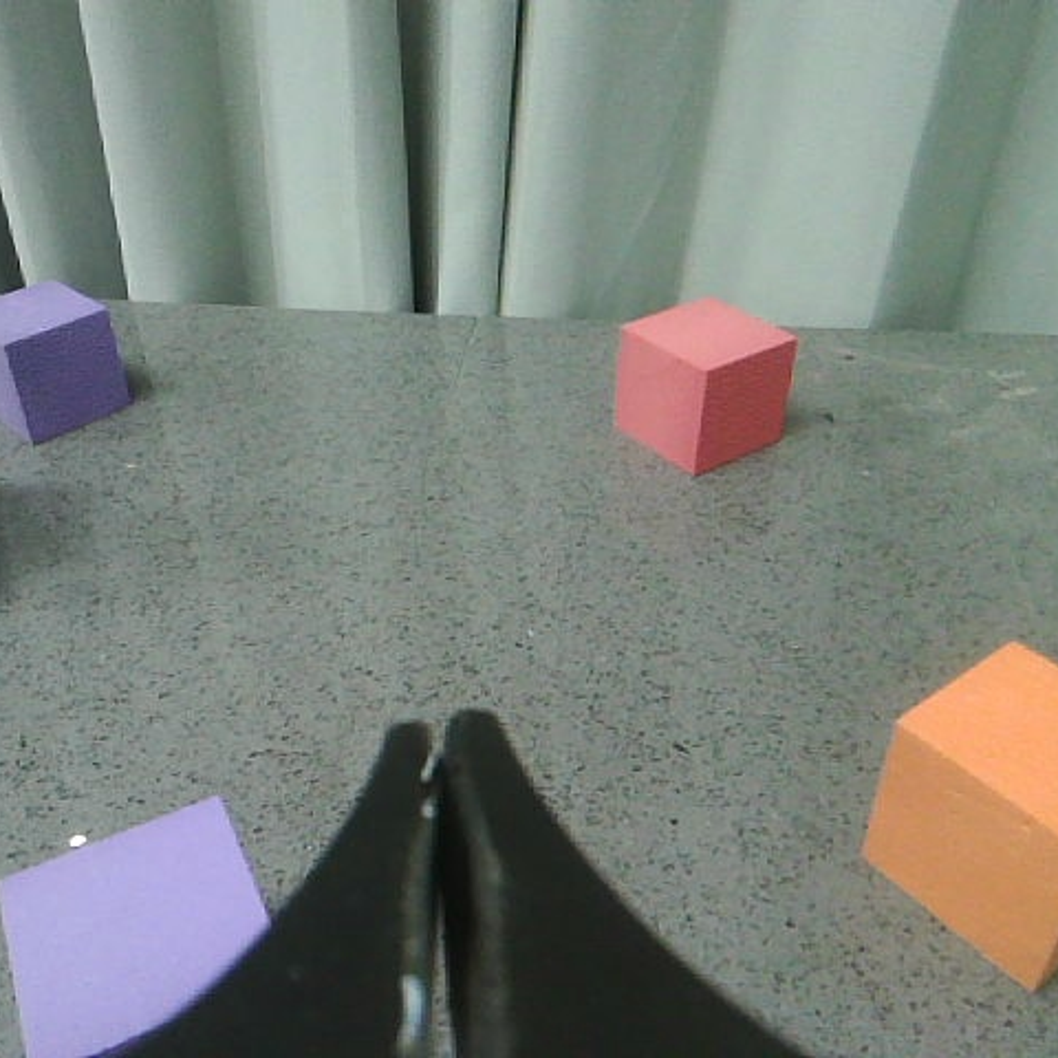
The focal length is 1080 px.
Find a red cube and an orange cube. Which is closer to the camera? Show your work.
Red cube: at (702, 364), depth ≈ 50.9 cm
Orange cube: at (1010, 816), depth ≈ 29.6 cm
Depths: 29.6 < 50.9
Answer: orange cube
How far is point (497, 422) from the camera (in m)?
0.59
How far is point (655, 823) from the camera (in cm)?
36.6
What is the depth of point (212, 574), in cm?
48.6
